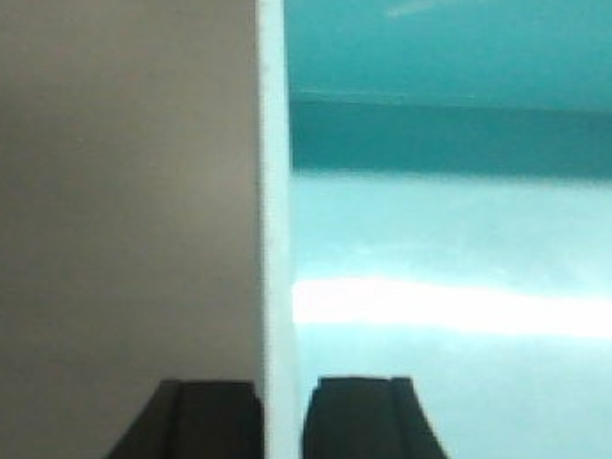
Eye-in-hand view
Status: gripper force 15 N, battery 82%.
[request] Need depth of the blue bin at <573, 62> from the camera.
[reply] 0.258 m or so.
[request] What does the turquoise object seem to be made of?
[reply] It seems to be made of smooth, shiny plastic.
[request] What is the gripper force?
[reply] The gripper force is 15 N.
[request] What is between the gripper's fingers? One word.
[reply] Edge
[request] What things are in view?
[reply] Two dark gripper fingers, a shiny turquoise bin-like object with a pale rim, and a plain grey-brown surface are in view.
